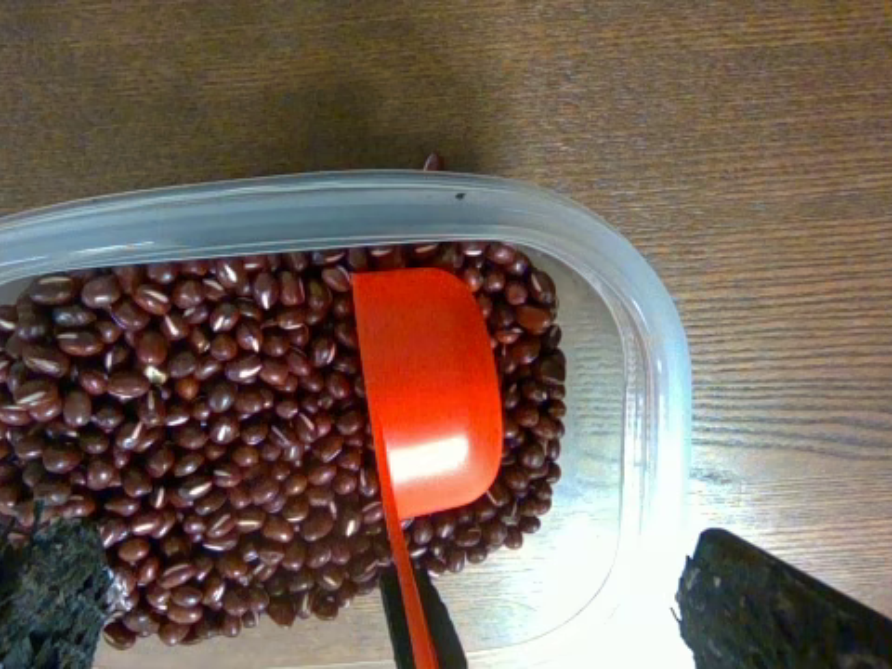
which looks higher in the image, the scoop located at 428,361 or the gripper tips The scoop located at 428,361
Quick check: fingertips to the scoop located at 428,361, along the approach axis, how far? 42 mm
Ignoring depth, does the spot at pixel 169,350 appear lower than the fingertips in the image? No
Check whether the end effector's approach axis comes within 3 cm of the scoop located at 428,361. Yes
